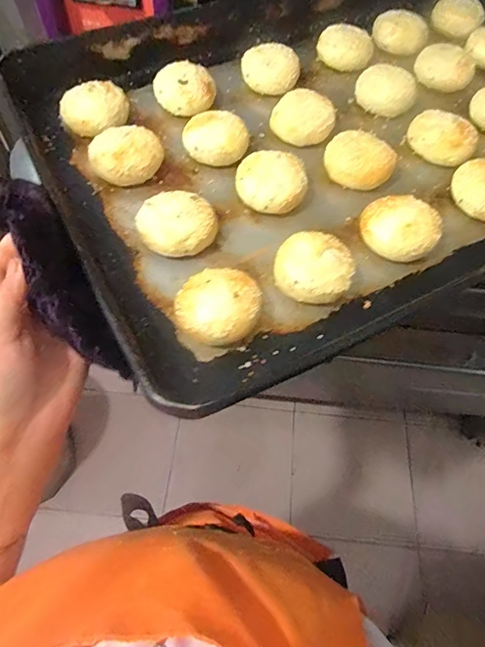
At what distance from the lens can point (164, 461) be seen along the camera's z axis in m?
1.513

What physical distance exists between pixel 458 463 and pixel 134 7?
1685mm

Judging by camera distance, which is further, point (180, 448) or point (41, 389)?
point (180, 448)

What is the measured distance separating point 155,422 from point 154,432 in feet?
0.121

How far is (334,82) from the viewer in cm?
48.5

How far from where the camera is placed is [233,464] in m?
1.507

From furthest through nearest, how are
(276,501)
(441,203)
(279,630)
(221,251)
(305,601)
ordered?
(276,501) → (441,203) → (221,251) → (305,601) → (279,630)

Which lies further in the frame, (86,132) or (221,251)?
(86,132)

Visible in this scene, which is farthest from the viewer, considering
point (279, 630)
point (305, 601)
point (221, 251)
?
point (221, 251)

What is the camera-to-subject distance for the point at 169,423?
61.21 inches

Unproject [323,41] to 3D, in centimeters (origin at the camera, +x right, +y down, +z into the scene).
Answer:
(9.1, -31.6, 48.8)

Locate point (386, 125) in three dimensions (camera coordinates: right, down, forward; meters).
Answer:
(0.149, -0.205, 0.451)

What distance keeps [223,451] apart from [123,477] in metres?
0.348

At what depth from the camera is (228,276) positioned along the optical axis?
1.037 ft

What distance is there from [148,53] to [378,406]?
1.412m

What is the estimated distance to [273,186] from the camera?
0.365 meters

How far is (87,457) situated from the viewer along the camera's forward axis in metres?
1.499

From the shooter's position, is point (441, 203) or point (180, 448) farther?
point (180, 448)

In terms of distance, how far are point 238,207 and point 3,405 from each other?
243 mm

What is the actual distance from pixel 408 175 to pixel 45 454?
0.390m

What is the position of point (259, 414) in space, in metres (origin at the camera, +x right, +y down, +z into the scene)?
(0.062, 0.330, 1.575)

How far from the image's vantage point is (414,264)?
364mm

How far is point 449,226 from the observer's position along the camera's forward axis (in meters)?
0.385
